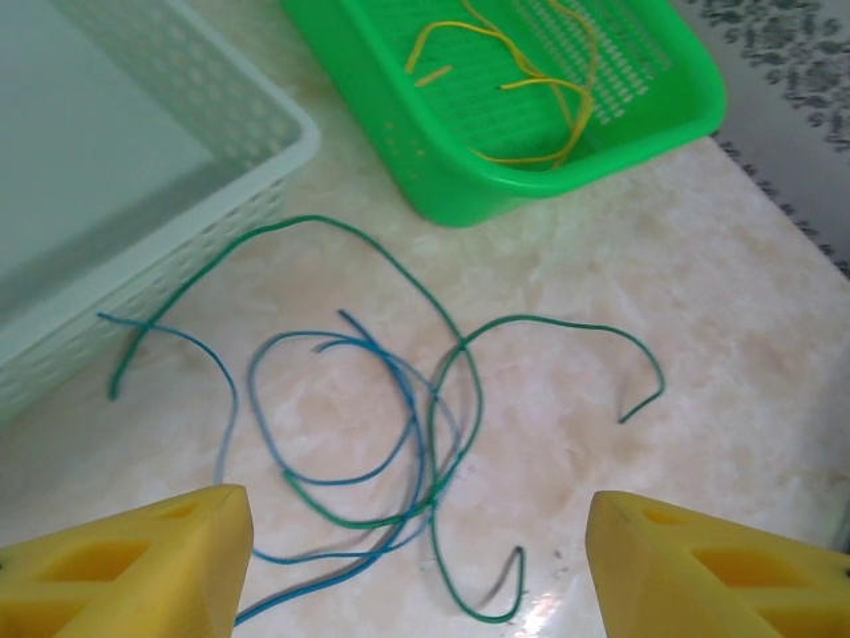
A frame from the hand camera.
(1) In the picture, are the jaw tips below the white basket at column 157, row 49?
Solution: yes
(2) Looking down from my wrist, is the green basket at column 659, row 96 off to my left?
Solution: no
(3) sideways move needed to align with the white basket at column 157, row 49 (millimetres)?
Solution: left by 146
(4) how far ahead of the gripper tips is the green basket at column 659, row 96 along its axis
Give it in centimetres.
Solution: 36.5
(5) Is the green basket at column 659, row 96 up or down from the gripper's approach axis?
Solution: up
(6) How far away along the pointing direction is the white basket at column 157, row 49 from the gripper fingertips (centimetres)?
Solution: 25.4
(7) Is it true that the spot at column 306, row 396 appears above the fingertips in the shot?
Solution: yes
